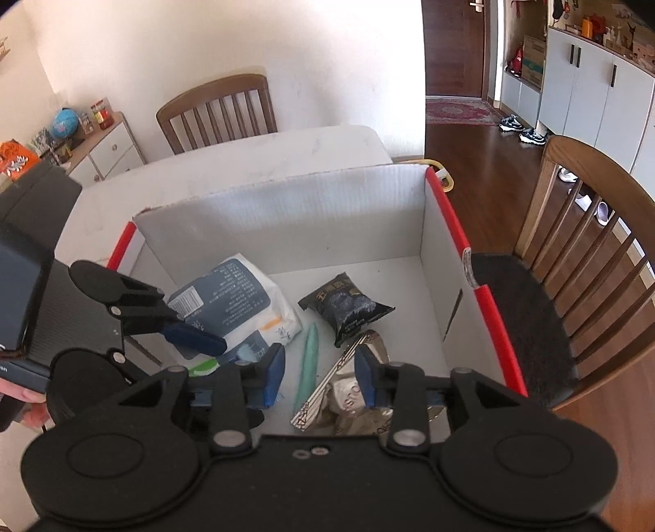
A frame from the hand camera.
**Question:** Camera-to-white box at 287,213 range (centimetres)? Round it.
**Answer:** The camera is 26 centimeters from the white box at 287,213.

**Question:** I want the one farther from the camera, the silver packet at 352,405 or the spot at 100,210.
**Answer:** The spot at 100,210 sits farther back.

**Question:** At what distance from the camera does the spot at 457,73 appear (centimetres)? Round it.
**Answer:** That's 213 centimeters.

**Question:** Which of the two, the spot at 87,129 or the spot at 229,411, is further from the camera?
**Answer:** The spot at 87,129 is the farther one.

